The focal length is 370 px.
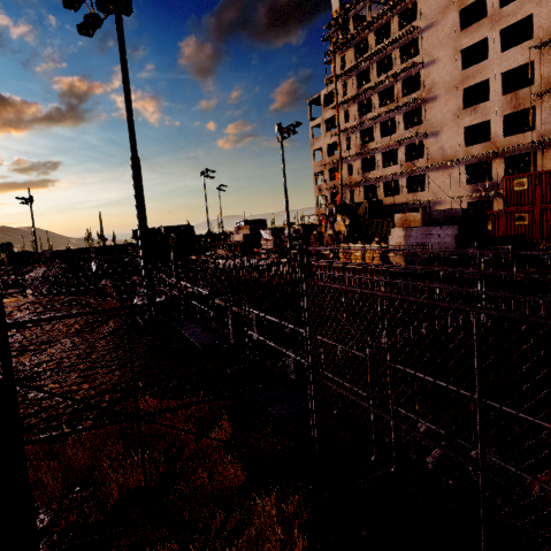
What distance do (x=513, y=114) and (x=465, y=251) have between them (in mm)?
47026

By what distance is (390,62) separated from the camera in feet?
171

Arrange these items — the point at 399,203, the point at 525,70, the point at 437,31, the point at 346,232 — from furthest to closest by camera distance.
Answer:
the point at 399,203 > the point at 437,31 > the point at 525,70 > the point at 346,232

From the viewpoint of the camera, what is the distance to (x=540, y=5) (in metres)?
33.5

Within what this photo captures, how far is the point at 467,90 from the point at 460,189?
10.8m

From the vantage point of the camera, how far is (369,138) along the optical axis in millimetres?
56085

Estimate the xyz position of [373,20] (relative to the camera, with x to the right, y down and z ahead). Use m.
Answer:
(12.51, -33.36, 47.74)

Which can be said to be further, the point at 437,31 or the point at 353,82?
the point at 353,82

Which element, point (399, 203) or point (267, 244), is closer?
point (267, 244)

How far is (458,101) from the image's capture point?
41175 millimetres

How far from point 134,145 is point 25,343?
745 cm

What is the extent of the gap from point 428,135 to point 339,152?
534 inches

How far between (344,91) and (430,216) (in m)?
46.6

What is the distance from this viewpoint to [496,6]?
120 feet

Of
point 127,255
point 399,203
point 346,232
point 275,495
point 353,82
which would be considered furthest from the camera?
point 127,255

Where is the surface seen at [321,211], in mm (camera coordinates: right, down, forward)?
(7832, -11649, 65374)

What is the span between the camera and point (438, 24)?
4163 centimetres

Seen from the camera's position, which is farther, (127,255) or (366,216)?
(127,255)

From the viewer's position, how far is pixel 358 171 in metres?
55.7

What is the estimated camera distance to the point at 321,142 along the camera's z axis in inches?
2464

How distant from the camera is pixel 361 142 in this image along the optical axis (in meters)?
55.4

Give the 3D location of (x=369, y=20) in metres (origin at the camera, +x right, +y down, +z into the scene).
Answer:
(12.03, -33.25, 47.54)

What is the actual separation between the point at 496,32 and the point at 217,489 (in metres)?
47.2
